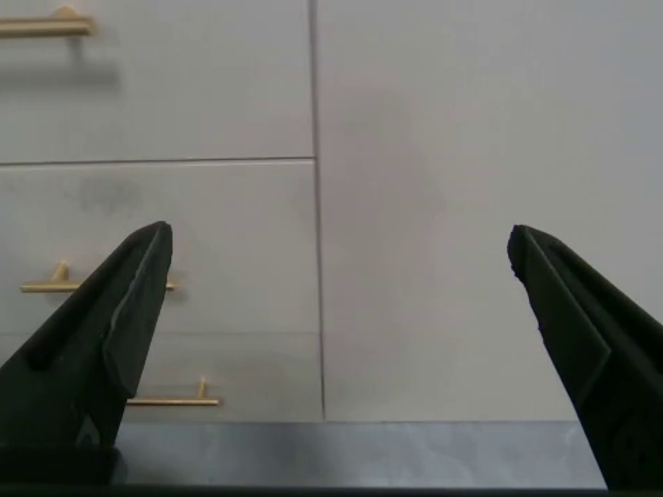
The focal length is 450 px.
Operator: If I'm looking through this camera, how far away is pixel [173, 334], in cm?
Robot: 48.9 centimeters.
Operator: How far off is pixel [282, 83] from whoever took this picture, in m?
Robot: 0.289 meters.
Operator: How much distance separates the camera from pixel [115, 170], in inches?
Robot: 13.2 inches.
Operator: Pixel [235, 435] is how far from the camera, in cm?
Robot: 74.3 centimeters.
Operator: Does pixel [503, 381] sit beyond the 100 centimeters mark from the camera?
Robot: No.
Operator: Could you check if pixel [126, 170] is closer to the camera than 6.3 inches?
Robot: No.
